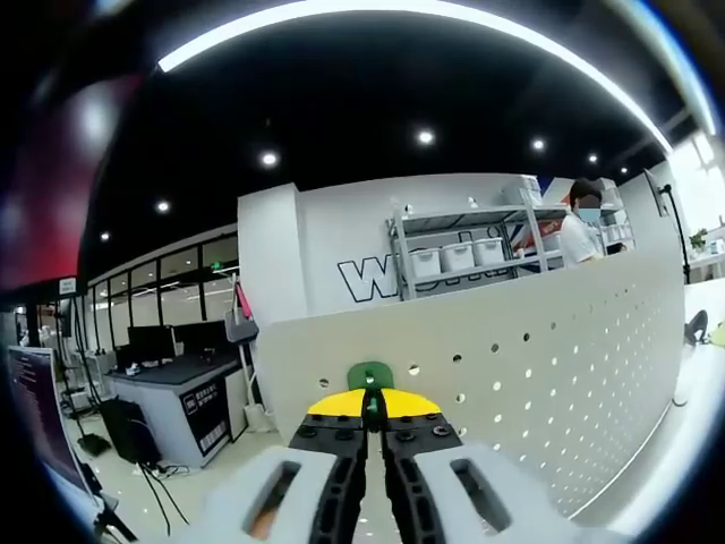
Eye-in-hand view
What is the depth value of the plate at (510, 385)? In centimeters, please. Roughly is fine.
Around 12 cm
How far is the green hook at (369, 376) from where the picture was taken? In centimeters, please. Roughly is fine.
Around 12 cm
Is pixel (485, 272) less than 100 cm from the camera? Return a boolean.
False
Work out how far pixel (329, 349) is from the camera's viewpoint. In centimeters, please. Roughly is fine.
Around 13 cm
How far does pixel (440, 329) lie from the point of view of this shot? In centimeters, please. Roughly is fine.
Around 13 cm
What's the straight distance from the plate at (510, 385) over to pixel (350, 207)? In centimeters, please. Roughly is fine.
Around 273 cm
